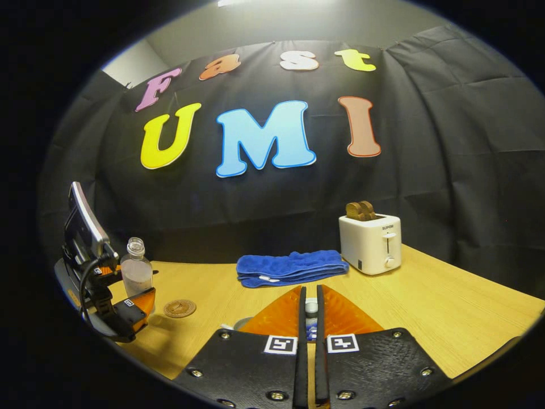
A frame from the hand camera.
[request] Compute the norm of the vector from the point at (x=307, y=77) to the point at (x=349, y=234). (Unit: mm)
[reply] 802
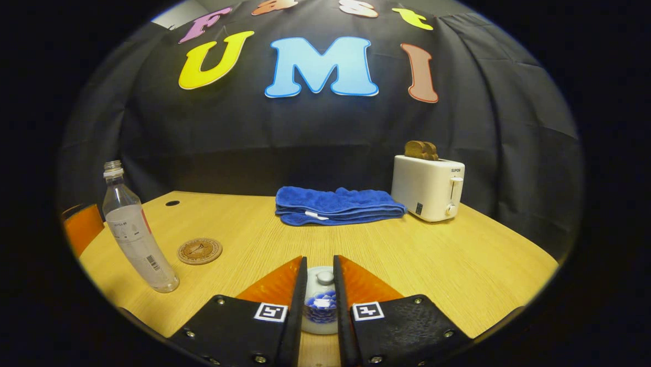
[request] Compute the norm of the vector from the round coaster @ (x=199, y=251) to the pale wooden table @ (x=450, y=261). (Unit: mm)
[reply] 432
